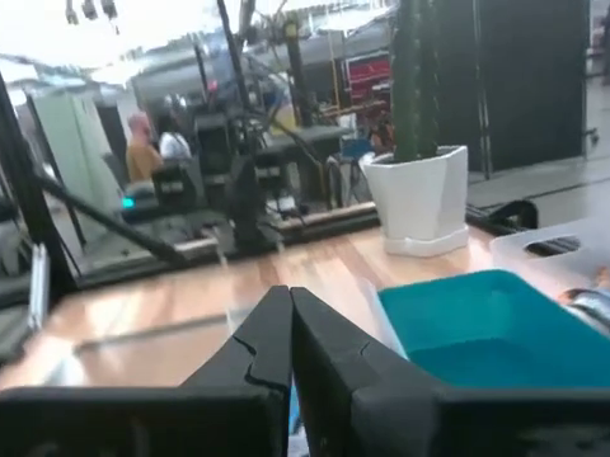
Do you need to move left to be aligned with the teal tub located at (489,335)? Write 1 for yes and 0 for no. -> 0
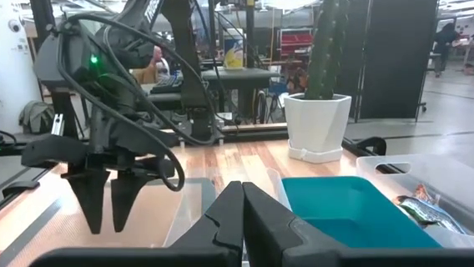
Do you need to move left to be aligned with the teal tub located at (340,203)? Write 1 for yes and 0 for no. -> 0
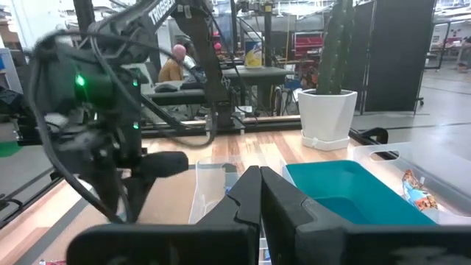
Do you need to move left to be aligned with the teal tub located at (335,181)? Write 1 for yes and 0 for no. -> 0
